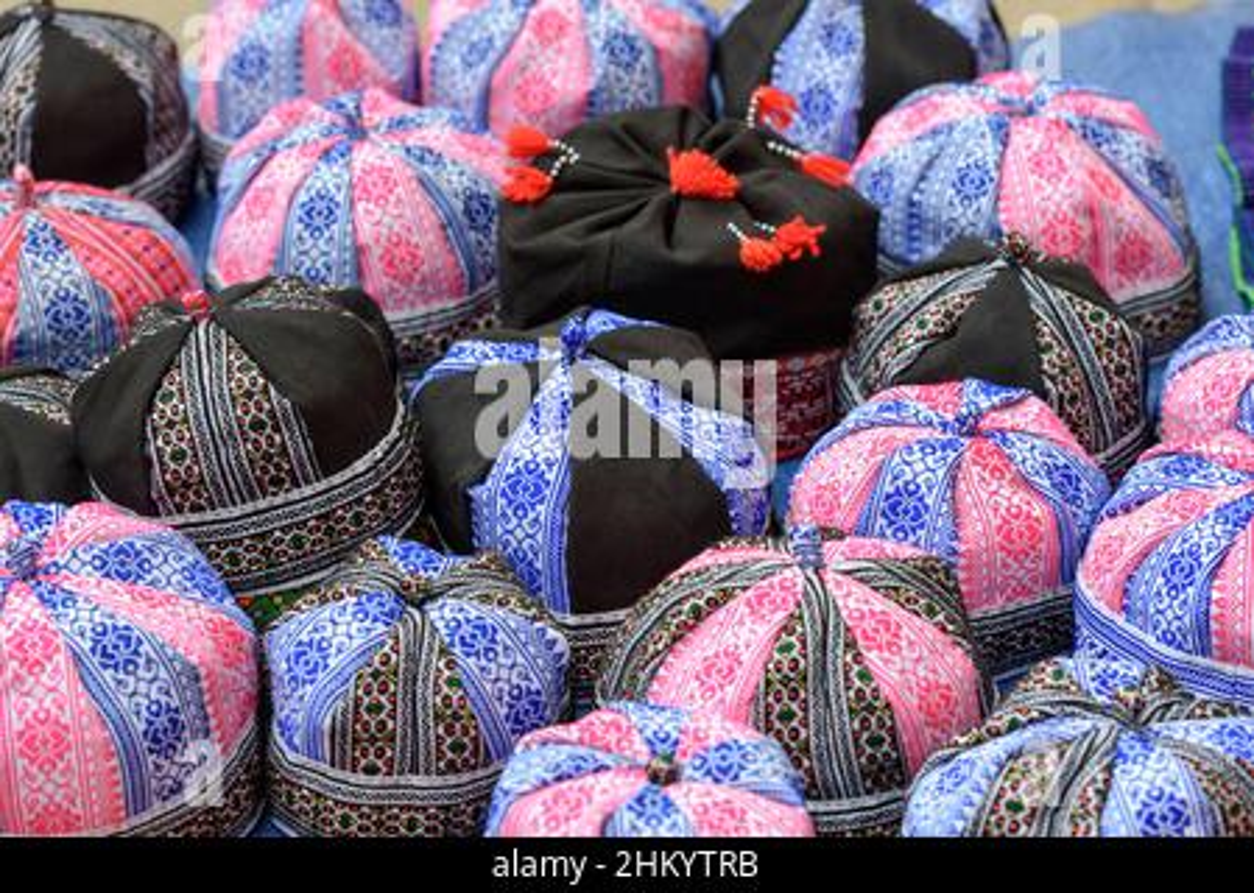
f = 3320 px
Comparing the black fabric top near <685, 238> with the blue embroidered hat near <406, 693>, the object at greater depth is the black fabric top.
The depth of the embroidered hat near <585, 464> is 6 feet.
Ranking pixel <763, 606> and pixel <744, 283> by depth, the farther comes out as pixel <744, 283>.
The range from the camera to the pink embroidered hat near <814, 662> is 5 feet.
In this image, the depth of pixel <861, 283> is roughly 6 feet.
